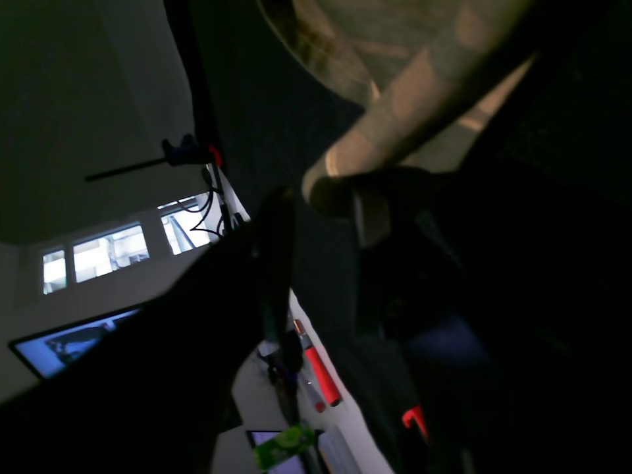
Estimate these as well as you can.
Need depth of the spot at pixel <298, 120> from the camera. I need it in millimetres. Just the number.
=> 275
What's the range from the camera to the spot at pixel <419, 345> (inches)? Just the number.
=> 3
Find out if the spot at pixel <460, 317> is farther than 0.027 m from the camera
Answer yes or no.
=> yes
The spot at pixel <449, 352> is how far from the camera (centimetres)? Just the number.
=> 7
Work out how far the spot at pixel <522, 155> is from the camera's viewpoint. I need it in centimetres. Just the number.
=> 12
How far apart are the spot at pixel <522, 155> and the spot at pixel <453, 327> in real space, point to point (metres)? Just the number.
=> 0.08
